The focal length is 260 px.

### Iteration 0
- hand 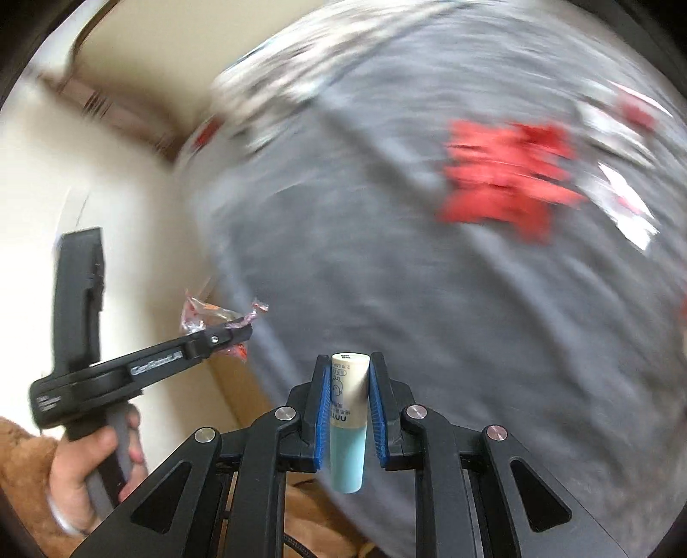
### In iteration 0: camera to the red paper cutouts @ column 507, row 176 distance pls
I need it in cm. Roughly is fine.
18

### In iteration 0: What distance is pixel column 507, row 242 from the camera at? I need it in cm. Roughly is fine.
18


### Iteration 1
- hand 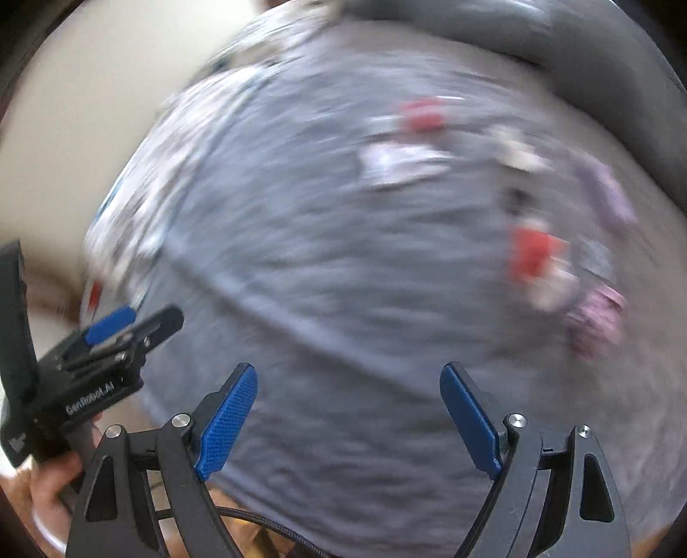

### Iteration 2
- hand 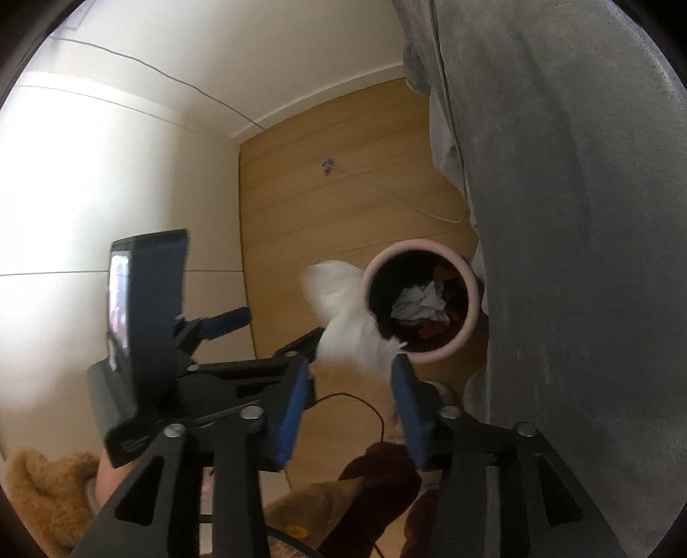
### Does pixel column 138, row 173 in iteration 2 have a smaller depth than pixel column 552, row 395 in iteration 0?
No.

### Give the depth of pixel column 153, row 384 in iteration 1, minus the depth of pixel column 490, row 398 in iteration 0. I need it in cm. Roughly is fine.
16

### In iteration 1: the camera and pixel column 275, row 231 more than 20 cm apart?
Yes.

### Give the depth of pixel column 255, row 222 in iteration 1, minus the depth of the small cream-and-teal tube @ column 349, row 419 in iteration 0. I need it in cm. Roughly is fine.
23

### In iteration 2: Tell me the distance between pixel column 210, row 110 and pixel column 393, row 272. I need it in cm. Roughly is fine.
71

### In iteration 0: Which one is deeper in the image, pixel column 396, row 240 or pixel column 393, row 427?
pixel column 396, row 240

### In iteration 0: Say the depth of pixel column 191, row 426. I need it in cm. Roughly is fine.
77

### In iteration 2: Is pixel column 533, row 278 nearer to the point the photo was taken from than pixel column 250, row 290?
Yes.

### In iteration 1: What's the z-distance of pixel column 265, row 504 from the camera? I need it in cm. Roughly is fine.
23

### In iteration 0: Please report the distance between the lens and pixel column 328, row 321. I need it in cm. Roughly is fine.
22

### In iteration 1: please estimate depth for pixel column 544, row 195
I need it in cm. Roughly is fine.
25

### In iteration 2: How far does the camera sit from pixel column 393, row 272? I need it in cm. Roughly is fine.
44

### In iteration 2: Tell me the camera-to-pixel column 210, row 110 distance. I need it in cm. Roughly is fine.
56

